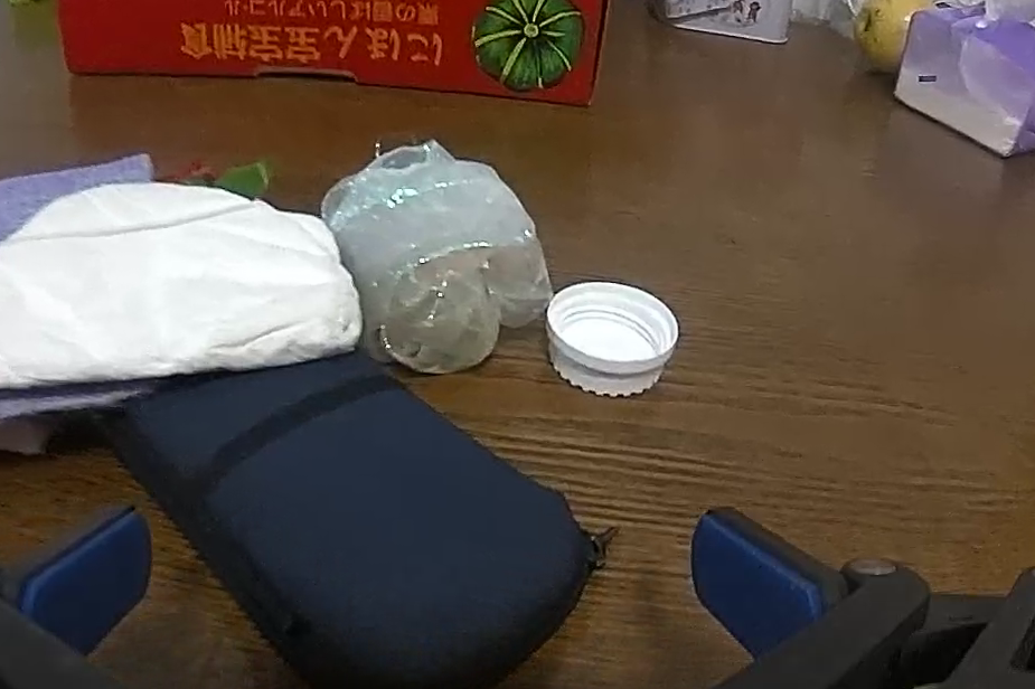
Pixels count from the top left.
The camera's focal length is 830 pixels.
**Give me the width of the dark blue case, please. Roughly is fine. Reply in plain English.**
It measures about 65 millimeters.

